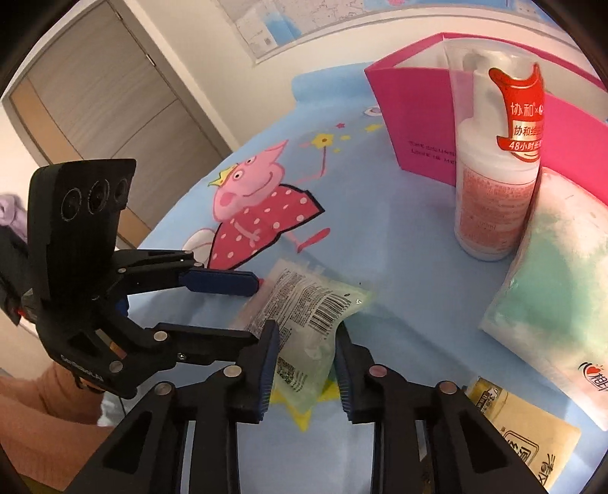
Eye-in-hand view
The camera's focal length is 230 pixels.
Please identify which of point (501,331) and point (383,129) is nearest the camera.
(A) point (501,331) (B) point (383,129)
A
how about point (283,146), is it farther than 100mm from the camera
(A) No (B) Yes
B
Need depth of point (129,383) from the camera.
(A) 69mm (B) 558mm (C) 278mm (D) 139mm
A
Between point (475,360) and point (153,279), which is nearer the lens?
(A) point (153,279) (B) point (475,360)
B
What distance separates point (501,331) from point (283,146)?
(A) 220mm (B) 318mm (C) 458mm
B
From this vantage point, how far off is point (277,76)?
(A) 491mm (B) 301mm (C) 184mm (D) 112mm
A
